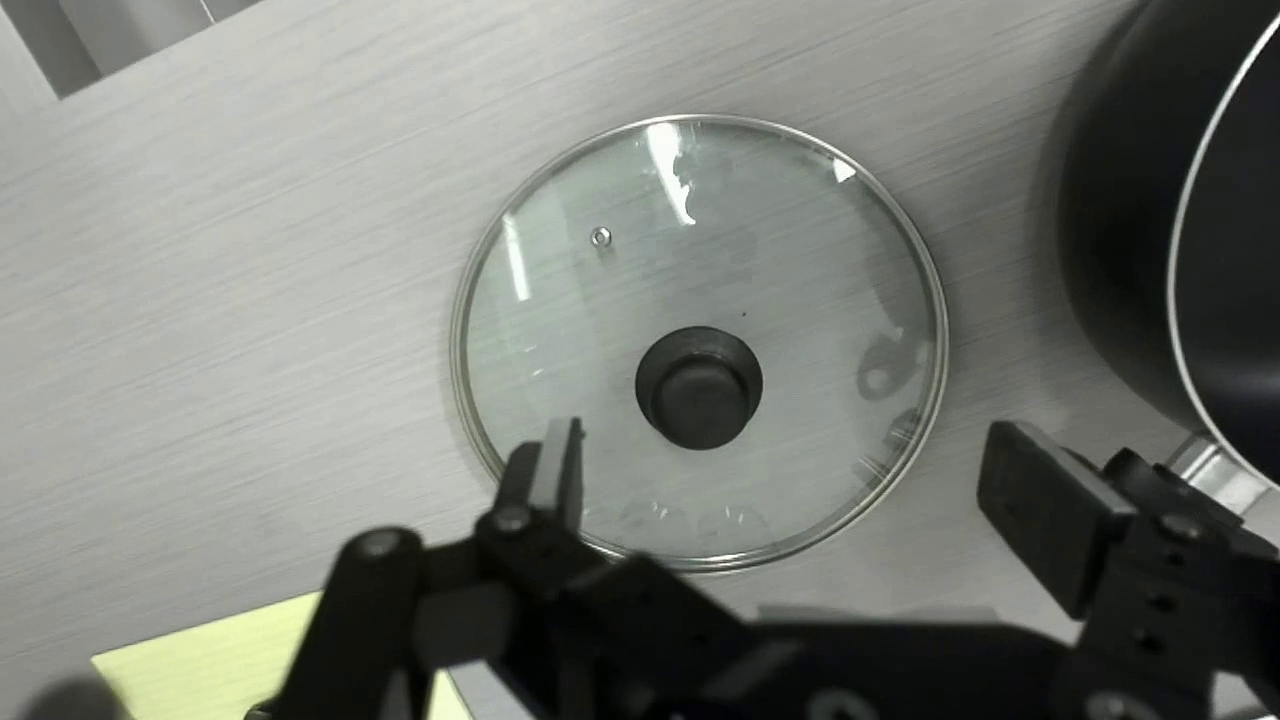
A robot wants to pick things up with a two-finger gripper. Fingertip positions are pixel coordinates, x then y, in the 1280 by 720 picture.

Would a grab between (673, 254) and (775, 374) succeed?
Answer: No

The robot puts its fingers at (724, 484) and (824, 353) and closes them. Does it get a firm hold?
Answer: No

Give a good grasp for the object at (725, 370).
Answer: [[636, 416], [767, 337]]

